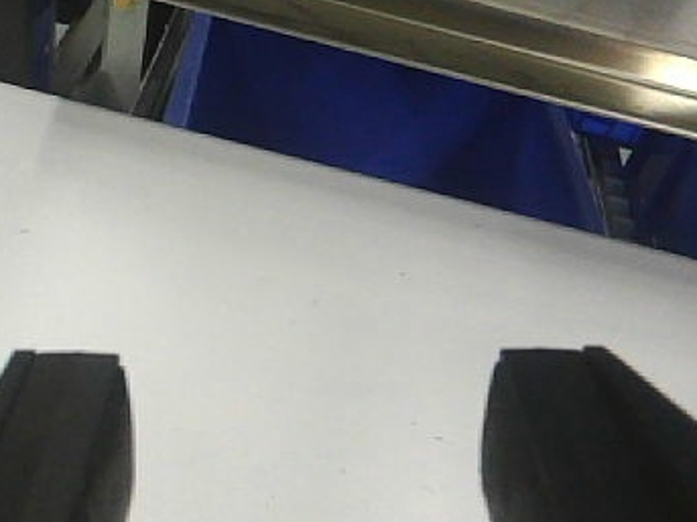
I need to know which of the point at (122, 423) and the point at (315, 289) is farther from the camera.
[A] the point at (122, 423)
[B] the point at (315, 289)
[B] the point at (315, 289)
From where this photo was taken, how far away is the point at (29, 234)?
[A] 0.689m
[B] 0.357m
[B] 0.357m
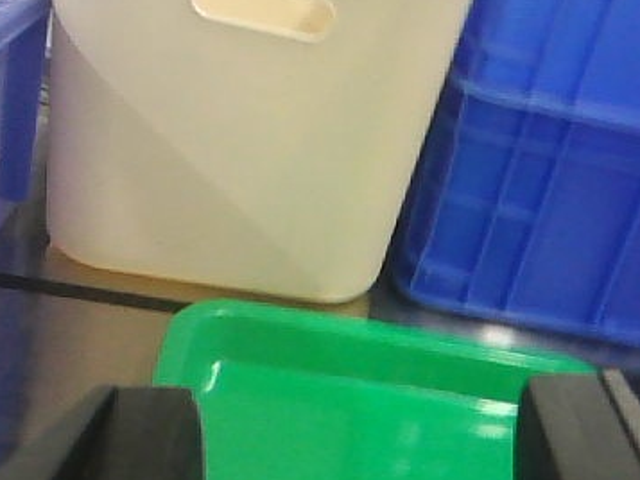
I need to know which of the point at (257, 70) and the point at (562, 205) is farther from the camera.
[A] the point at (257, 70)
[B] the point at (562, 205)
[B] the point at (562, 205)
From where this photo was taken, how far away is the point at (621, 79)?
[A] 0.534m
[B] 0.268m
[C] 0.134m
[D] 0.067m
[A] 0.534m
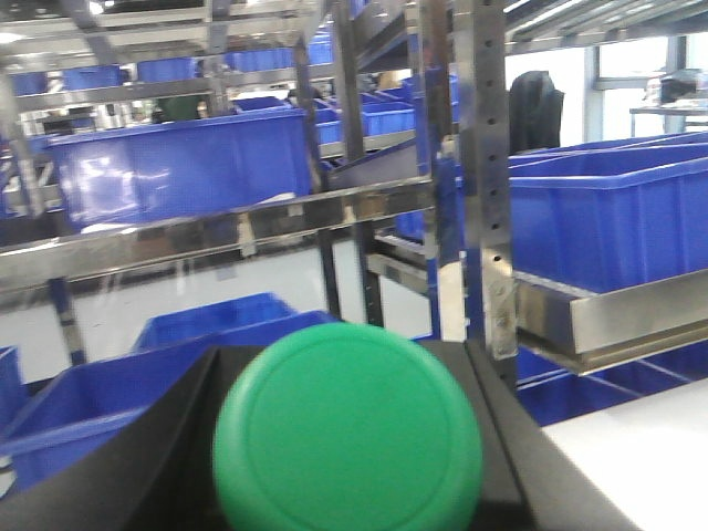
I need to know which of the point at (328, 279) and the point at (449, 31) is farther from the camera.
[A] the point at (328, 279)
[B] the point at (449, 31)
[A] the point at (328, 279)
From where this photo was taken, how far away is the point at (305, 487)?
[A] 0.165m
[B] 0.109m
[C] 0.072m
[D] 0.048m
[C] 0.072m
